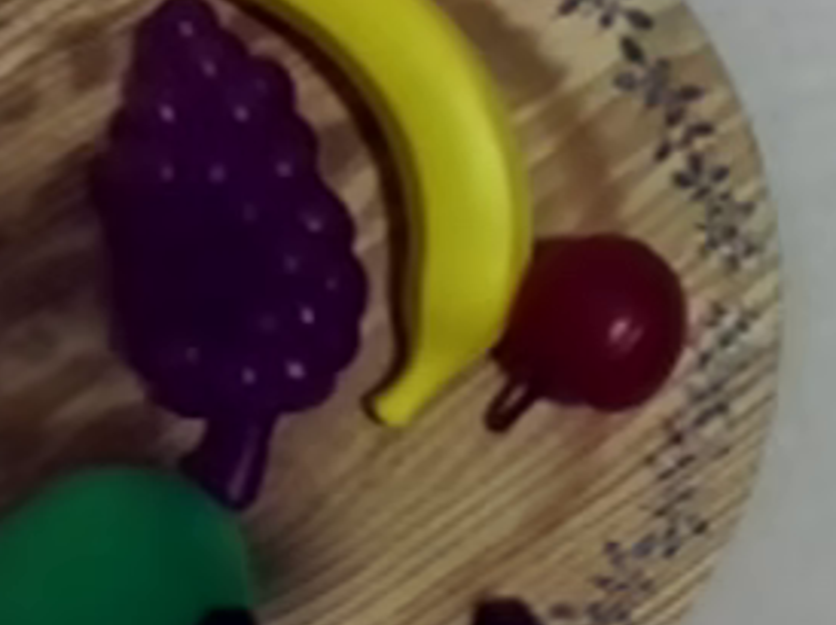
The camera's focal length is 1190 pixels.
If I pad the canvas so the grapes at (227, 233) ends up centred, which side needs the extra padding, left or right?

left

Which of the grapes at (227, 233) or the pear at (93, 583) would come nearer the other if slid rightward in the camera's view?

the pear

